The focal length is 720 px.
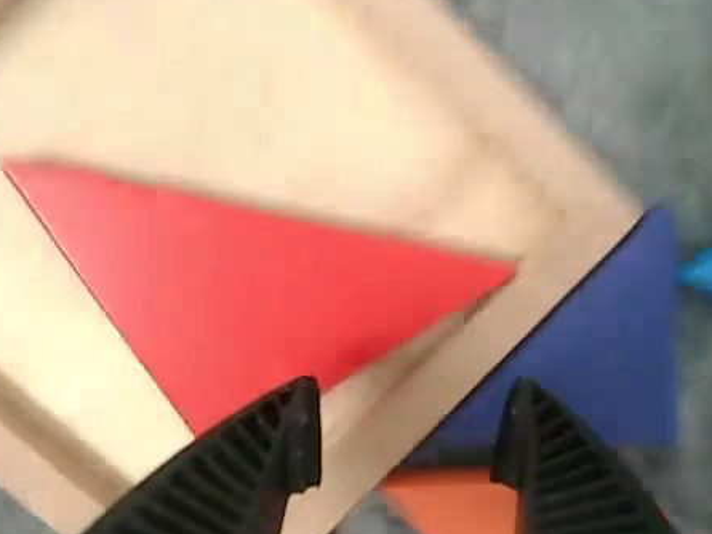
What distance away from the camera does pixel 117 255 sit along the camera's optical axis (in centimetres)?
14.1

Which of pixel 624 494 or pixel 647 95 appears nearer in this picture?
pixel 624 494

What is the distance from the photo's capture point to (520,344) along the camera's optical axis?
0.478 feet

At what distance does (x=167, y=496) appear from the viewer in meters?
0.095

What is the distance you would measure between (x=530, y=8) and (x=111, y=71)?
0.276 ft

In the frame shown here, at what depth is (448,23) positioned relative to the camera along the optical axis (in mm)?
138

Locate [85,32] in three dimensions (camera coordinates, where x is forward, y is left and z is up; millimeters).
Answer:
(141, 51, 45)

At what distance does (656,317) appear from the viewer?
0.143 meters

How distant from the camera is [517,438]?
0.111 metres

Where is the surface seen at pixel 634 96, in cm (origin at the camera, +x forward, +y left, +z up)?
(15.0, -5.8, 3.5)

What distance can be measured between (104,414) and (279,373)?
37mm

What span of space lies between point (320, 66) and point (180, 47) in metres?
0.027

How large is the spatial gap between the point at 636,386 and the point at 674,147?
0.051m

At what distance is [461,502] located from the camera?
14.5 centimetres

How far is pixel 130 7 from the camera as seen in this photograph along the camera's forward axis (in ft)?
0.465

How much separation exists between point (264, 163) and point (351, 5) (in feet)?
0.114

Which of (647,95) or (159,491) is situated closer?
(159,491)

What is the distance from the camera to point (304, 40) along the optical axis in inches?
5.64

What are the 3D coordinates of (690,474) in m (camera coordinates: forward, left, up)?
(0.155, -0.073, -0.045)

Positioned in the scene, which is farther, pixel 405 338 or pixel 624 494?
pixel 405 338

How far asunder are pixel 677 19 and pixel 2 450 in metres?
0.162
